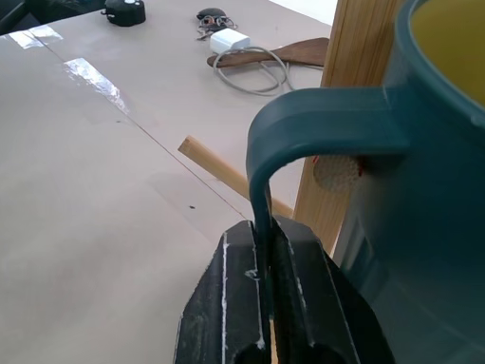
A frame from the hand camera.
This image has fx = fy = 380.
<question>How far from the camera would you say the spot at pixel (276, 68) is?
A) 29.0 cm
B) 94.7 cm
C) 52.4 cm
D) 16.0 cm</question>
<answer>C) 52.4 cm</answer>
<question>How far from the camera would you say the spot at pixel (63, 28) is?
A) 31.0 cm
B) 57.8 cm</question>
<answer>B) 57.8 cm</answer>
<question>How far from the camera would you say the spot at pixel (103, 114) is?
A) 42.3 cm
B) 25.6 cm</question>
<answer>A) 42.3 cm</answer>
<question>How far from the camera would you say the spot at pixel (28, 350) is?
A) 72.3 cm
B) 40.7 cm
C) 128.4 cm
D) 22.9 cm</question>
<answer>D) 22.9 cm</answer>
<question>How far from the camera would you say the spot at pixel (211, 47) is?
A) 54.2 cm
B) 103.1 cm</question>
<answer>A) 54.2 cm</answer>
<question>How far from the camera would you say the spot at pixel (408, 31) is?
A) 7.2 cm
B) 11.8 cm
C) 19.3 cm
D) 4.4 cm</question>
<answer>A) 7.2 cm</answer>
